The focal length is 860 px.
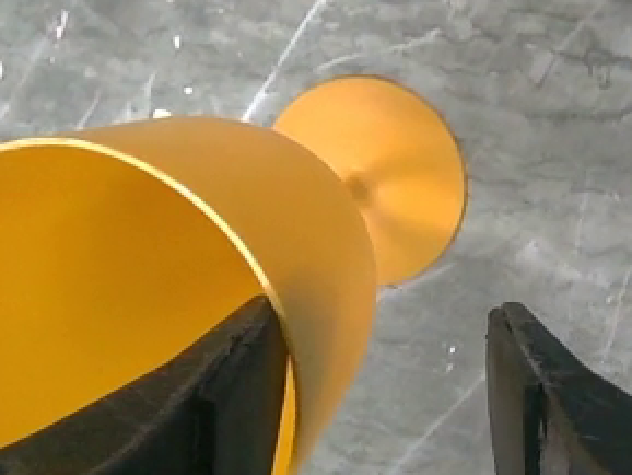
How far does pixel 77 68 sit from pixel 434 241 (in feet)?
0.494

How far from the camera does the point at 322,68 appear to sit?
300mm

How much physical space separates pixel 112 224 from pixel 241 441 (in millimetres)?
122

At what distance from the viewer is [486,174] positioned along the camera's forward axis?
0.288 meters

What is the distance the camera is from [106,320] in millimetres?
213

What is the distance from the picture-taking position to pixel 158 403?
0.343 ft

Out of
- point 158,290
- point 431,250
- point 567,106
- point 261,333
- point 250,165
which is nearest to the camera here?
point 261,333

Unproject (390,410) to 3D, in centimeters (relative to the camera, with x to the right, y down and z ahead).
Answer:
(2.8, 6.5, 32.5)

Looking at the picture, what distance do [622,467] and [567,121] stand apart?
21.5 cm

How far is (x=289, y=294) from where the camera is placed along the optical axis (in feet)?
0.489

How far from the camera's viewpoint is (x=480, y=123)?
28.5cm

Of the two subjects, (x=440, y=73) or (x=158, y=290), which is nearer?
(x=158, y=290)

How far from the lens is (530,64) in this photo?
273mm

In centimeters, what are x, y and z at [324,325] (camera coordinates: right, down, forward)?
(0.2, 1.6, 16.1)

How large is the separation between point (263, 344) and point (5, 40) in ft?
0.837

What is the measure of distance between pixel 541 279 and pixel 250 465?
0.204 metres

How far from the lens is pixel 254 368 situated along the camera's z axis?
118mm

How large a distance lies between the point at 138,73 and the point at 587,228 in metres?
0.173

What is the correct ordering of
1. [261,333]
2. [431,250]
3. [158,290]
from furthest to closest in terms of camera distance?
[431,250]
[158,290]
[261,333]

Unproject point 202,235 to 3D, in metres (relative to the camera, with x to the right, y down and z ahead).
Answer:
(-0.030, -0.001, 0.234)

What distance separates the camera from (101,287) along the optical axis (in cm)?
21.4

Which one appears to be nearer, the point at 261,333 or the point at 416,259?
the point at 261,333
